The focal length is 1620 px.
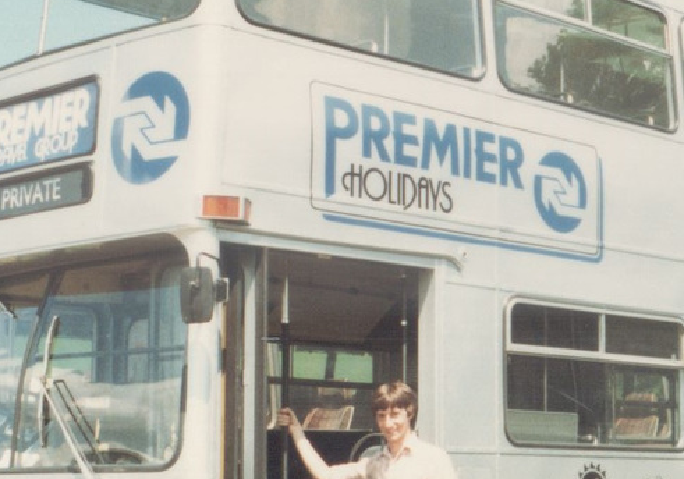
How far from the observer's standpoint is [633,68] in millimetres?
10554

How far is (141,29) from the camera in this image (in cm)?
829

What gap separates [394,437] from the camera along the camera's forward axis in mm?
8246

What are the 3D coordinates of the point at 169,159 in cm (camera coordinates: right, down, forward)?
(-85, -39, 801)

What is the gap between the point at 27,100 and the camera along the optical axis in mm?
8899

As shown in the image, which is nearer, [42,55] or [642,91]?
[42,55]

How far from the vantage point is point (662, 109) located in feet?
35.1

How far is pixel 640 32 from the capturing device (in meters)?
10.7

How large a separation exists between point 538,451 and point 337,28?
2.73 meters

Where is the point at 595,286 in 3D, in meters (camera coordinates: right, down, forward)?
(1.56, 0.29, 9.94)

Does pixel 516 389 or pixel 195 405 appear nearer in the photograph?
pixel 195 405

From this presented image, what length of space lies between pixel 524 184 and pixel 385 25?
4.50 feet

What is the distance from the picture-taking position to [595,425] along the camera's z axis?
9796 mm

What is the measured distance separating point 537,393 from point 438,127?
5.55 ft

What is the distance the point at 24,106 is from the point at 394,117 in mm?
2020

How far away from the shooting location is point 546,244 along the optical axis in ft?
31.8

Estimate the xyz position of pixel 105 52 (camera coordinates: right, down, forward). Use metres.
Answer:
(-1.23, -0.97, 8.47)

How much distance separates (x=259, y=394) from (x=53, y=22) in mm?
2405

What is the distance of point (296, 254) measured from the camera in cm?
837

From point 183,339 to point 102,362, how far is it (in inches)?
23.3
